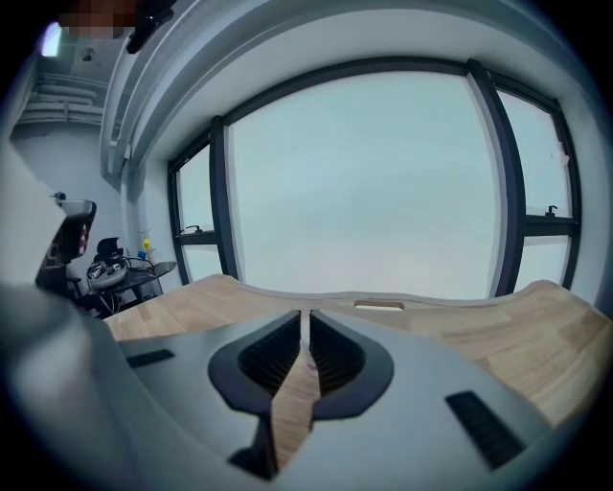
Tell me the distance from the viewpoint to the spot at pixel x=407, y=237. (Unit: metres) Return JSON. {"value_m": 0.584}
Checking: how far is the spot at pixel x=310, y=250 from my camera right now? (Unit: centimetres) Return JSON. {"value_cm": 79.2}
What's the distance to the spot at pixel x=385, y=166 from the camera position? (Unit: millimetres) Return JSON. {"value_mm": 568}
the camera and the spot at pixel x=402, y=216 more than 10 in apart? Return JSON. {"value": true}
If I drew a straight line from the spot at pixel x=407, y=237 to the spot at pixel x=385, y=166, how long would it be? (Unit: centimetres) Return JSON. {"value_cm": 34.3}
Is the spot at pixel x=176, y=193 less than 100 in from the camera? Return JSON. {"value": true}
